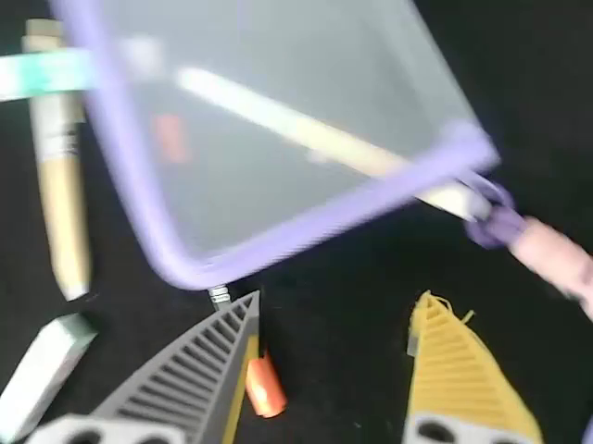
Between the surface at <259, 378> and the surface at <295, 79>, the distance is 13.1 cm.
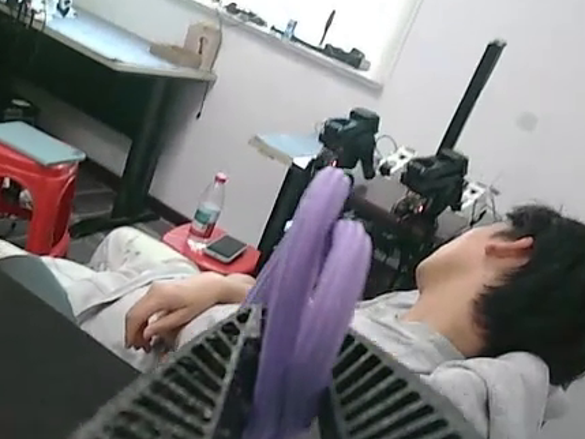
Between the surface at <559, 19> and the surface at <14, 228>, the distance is 190.8 cm.
